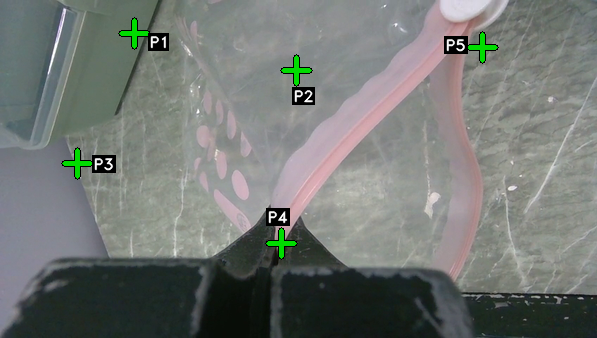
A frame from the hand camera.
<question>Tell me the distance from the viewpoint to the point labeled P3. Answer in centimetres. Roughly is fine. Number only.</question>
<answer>46</answer>
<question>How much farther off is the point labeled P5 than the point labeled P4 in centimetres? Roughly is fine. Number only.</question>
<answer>20</answer>
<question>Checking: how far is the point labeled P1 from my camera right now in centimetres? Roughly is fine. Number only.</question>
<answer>35</answer>
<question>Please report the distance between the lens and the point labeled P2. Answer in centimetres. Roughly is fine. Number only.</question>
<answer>35</answer>
